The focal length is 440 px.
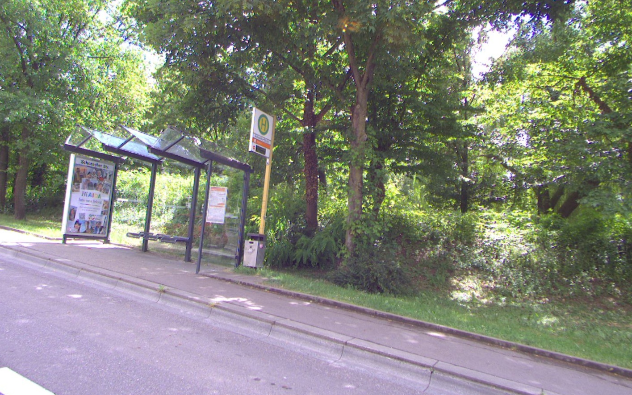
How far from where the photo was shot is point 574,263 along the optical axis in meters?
11.6

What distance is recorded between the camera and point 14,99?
12.9 meters

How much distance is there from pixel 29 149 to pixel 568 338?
687 inches

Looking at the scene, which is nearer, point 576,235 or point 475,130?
point 475,130

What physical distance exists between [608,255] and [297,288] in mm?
8195

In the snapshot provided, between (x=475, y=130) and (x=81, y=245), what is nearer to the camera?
(x=81, y=245)

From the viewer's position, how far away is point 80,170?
10968 mm

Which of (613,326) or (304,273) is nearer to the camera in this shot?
(613,326)

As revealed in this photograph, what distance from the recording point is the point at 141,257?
10.1 metres

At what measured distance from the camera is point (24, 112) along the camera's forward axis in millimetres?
12645

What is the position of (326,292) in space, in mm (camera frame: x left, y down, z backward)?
(-187, 1675, -8066)

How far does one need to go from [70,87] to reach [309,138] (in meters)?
8.62

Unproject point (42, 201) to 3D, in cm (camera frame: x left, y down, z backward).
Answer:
(1340, 21, -2061)

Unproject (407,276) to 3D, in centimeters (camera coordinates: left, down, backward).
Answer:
(-233, 196, -1156)

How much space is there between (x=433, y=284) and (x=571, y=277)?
131 inches

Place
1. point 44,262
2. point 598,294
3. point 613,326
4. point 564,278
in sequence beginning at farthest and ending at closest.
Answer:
point 564,278 > point 598,294 > point 613,326 > point 44,262

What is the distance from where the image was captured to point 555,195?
932 inches

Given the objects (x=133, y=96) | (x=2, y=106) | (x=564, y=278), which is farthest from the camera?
(x=133, y=96)

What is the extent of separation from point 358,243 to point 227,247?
495cm

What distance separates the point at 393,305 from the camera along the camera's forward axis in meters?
7.57

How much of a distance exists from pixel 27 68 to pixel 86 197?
6992 millimetres

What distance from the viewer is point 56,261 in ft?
25.5

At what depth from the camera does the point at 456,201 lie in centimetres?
2080
